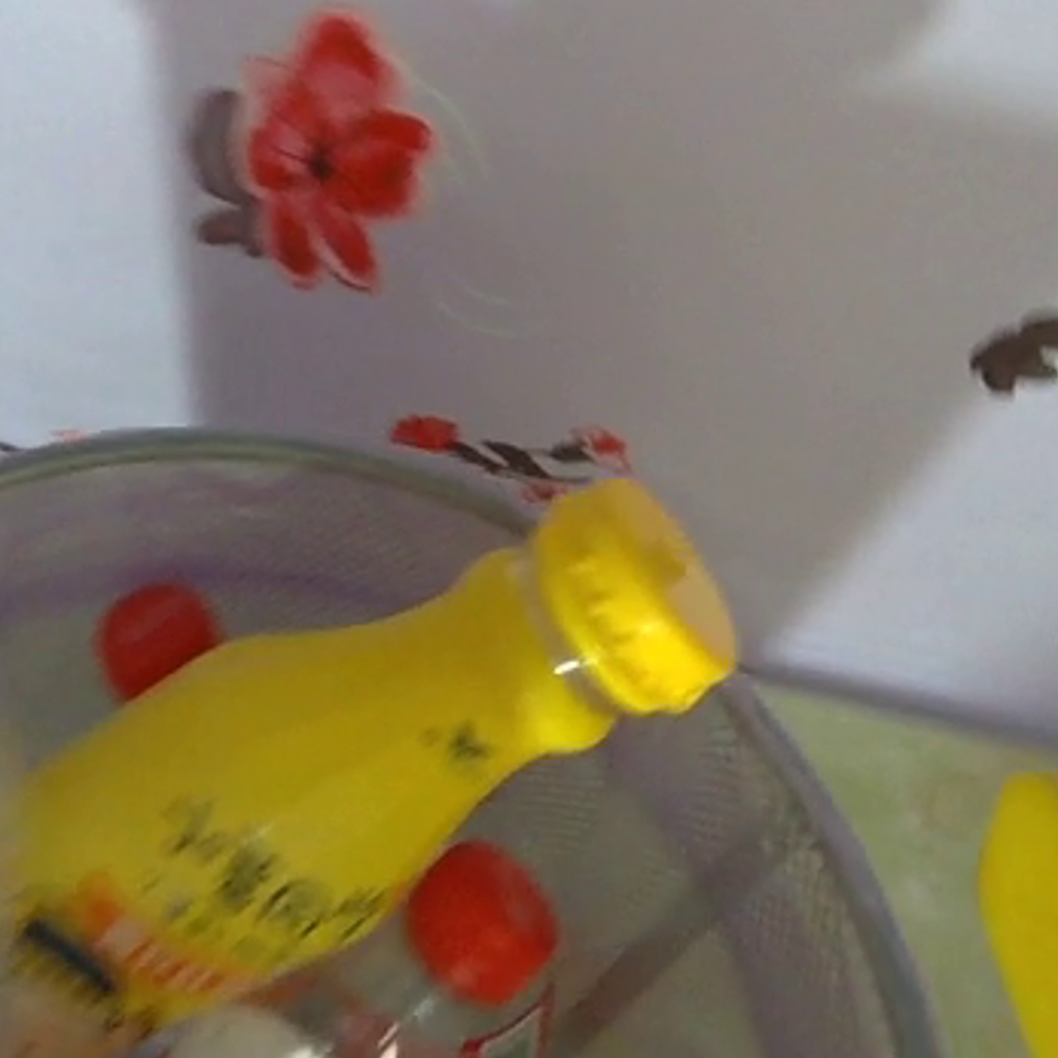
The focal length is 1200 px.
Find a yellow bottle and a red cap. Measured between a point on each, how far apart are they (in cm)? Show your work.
Yellow bottle: pixel (257, 809), depth ≈ 22.6 cm
Red cap: pixel (480, 922), depth ≈ 24.7 cm
Offset across the image ≈ 5.4 cm
Depth offset = 24.7 − 22.6 = 2.1 cm
Total distance = √(offset across the image² + depth offset²) = √(5.4² + 2.1²) = 5.8 cm
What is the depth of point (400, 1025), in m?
0.25
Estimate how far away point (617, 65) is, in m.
0.38
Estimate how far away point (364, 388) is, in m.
0.51
